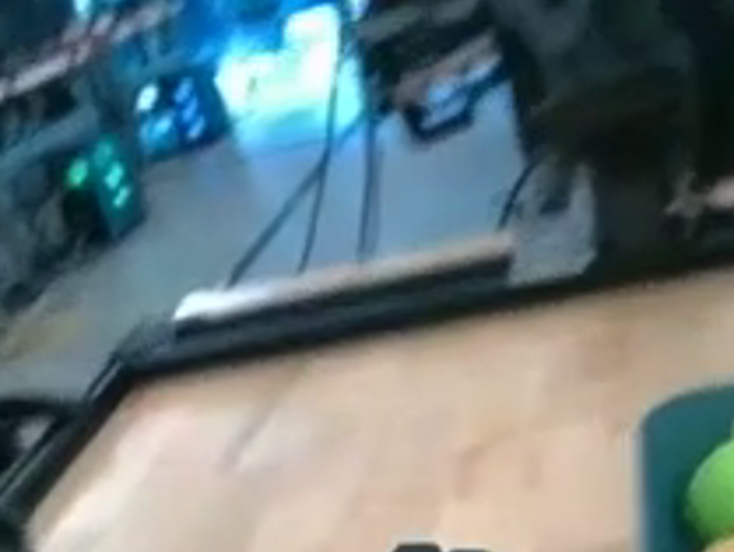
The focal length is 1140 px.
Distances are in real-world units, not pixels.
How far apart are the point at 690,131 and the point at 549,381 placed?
0.639 feet

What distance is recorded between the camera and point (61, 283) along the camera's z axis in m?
4.546

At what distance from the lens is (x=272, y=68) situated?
5.212m

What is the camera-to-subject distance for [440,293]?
2.493ft

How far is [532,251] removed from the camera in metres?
0.773

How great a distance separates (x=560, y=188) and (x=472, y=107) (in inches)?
11.19

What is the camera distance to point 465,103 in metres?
0.560

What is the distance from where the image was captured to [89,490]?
655 millimetres

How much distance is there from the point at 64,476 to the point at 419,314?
24.9 centimetres

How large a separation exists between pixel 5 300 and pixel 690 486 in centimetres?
421.5

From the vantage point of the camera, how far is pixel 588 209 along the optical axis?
0.797 metres

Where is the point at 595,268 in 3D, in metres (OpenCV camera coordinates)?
(0.144, -0.003, 0.726)

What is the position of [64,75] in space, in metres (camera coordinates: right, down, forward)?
(-1.326, -0.866, 5.094)

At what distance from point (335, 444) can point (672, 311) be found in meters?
0.213

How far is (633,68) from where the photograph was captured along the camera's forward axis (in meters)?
0.502

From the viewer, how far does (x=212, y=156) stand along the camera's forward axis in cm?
540.9

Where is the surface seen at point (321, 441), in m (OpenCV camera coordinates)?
(-0.026, 0.093, 0.631)
